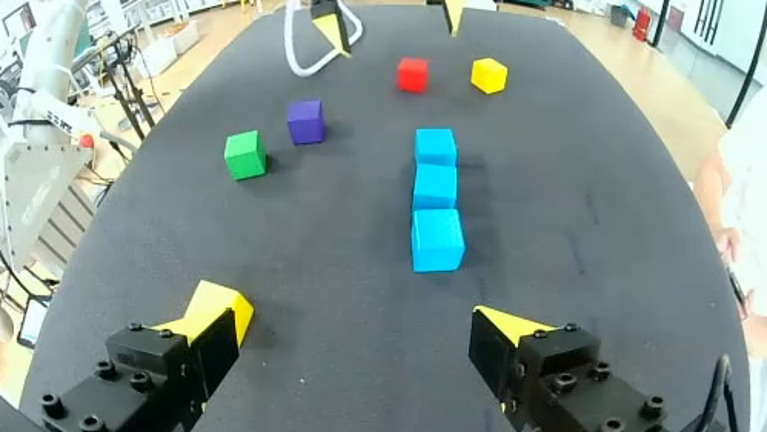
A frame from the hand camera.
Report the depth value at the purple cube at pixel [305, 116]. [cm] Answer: 29
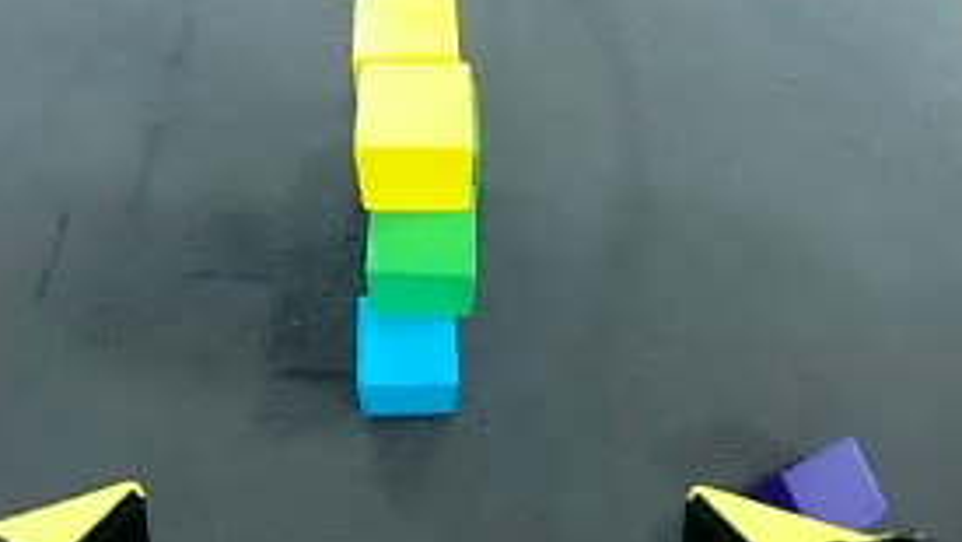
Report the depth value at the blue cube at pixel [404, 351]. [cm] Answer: 22
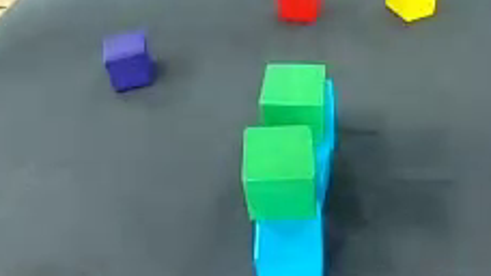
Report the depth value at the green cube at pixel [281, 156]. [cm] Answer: 19
